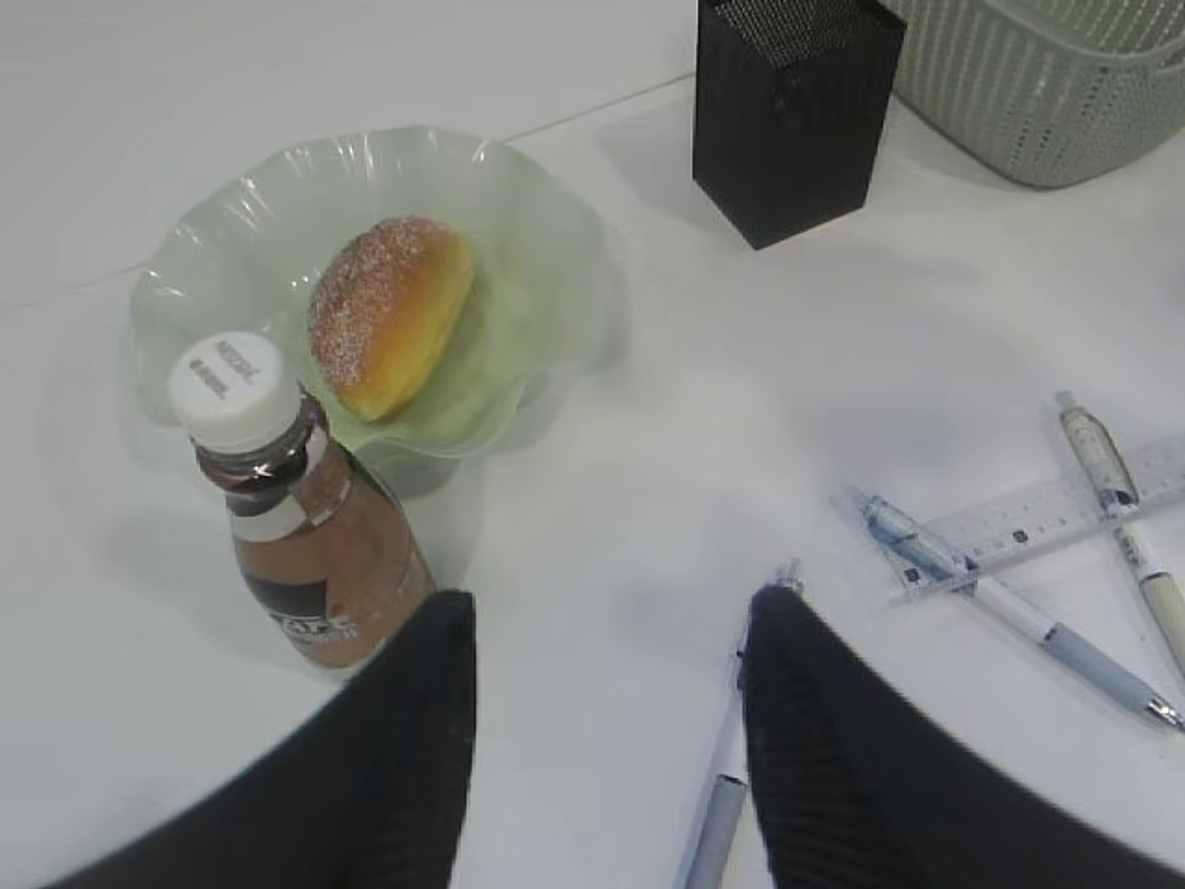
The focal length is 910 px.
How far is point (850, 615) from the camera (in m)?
0.371
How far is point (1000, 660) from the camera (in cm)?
35.7
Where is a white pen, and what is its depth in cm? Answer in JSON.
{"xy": [1093, 443], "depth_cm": 40.4}
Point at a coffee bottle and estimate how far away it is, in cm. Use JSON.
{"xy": [330, 563], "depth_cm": 29.6}
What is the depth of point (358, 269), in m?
0.403
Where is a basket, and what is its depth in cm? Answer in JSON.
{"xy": [1056, 91], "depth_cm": 45.3}
